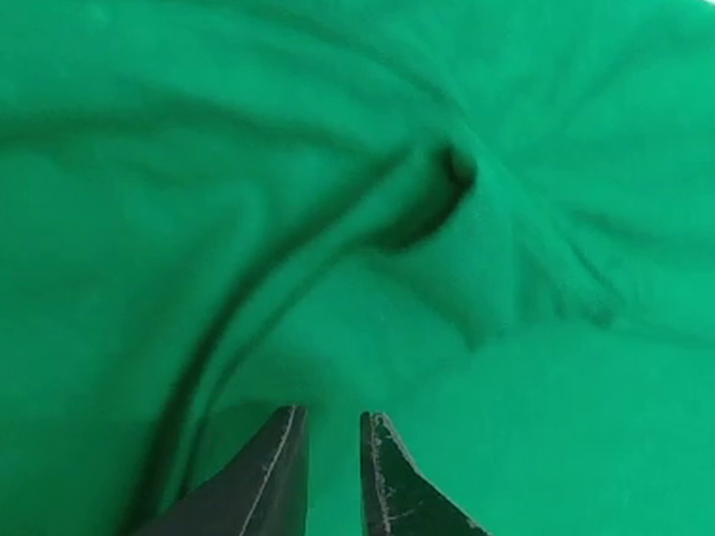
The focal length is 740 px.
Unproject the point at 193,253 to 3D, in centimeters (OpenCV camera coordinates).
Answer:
(-3.3, -0.3, 15.1)

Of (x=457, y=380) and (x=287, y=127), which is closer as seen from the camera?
(x=287, y=127)

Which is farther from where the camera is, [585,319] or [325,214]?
[585,319]

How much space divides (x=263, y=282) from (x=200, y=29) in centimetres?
5.1

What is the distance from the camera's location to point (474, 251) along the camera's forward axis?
0.540 ft

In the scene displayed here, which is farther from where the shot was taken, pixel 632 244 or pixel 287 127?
pixel 632 244

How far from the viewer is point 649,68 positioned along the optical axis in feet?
0.623

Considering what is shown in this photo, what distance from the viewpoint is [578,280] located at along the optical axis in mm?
198

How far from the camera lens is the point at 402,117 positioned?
0.515 ft

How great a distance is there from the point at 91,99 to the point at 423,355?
93 mm

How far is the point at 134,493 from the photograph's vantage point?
0.153m

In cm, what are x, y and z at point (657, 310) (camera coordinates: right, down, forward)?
(9.2, 1.3, 22.3)

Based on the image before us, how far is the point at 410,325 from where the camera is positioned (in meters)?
0.171

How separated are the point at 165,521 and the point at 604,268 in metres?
0.153

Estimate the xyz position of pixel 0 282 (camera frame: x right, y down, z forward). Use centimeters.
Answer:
(-6.7, 0.3, 13.9)

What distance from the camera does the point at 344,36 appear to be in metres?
0.144

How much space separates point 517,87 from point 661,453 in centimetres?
13.8

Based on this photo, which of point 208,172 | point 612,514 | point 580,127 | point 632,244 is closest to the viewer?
point 208,172

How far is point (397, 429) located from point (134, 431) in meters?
0.068

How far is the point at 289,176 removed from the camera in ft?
0.506

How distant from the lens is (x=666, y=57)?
0.630 feet

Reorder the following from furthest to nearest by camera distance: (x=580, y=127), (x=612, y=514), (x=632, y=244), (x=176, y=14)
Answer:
(x=612, y=514) > (x=632, y=244) > (x=580, y=127) > (x=176, y=14)
